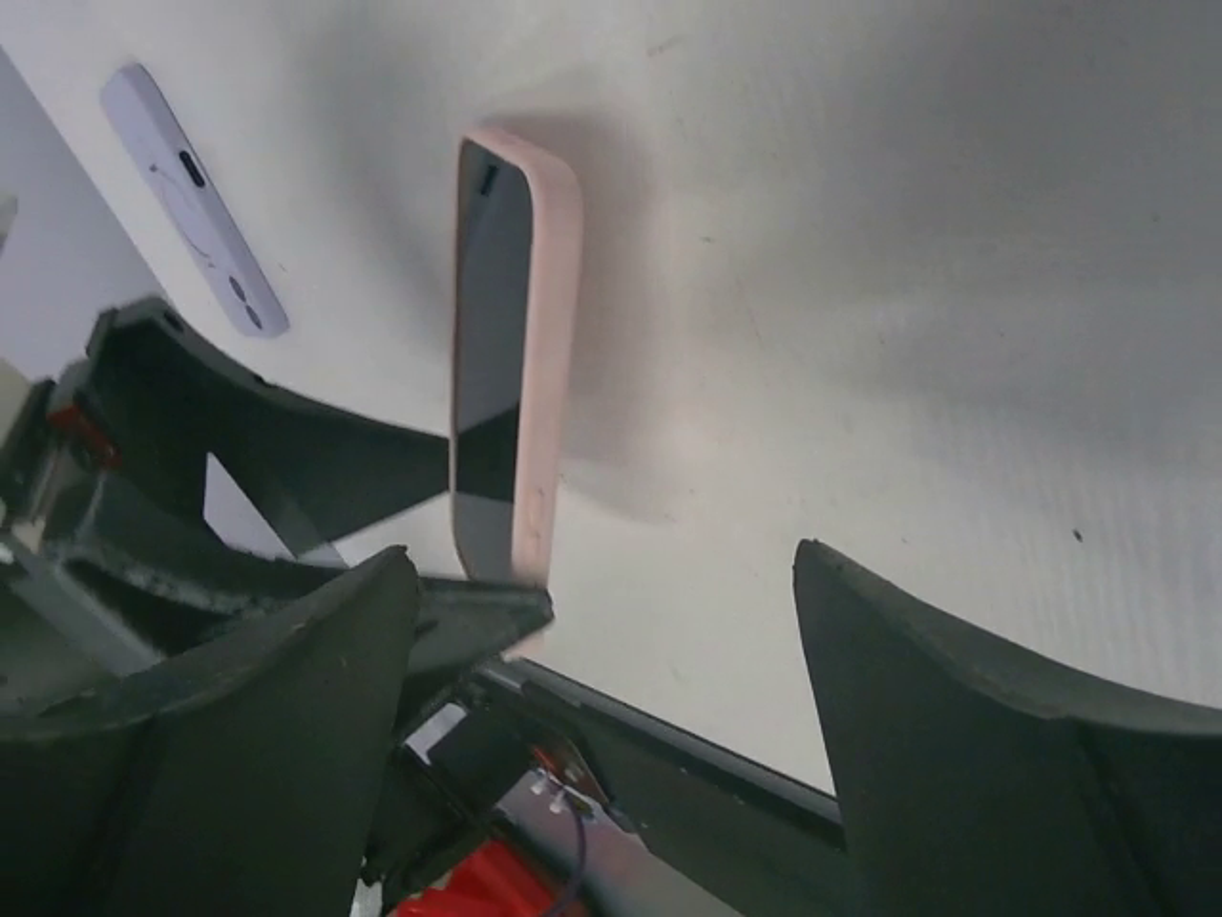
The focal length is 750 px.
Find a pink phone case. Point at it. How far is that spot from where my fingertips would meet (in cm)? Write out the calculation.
Where the fingertips would meet: pixel (606, 557), depth ≈ 14.9 cm
Pink phone case: pixel (543, 344), depth ≈ 17.9 cm
Ahead = object depth - fingertip depth = 17.9 - 14.9 = 3.0 cm
Right of the fingertips ≈ -1.5 cm
Down from the fingertips ≈ -4.7 cm
Total distance = sqrt(ahead^2 + right^2 + down^2) = sqrt(3.0^2 + (-1.5)^2 + (-4.7)^2) = 5.8 cm
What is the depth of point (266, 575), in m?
0.169
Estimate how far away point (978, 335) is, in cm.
14.7
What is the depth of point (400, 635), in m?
0.134
